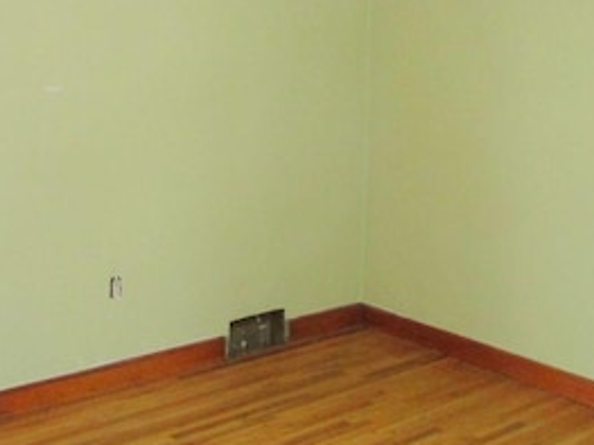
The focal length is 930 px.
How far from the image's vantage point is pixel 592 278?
12.5ft

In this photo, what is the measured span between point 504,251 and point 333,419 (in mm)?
1049

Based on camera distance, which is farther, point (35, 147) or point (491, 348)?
point (491, 348)

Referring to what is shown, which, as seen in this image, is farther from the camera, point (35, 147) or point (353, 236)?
point (353, 236)

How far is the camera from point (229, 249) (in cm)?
416

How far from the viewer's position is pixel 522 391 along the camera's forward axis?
400 cm

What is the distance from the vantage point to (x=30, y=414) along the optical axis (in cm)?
362

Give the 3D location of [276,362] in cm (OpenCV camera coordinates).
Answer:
(-9, 61, 424)

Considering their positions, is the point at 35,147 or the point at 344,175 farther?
the point at 344,175

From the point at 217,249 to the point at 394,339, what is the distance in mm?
1005

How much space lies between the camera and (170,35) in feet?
12.3

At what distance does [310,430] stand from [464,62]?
66.6 inches

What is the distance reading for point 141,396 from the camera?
3.83 meters

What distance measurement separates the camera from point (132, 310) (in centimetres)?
388

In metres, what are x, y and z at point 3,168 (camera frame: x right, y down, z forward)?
(-1.08, -0.20, 3.40)

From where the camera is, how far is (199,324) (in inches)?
162

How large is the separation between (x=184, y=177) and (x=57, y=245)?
24.3 inches

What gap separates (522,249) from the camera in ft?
13.2

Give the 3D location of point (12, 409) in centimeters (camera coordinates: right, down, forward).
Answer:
(-108, 70, 361)

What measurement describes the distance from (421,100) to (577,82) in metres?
0.79

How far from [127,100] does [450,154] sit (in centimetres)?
148
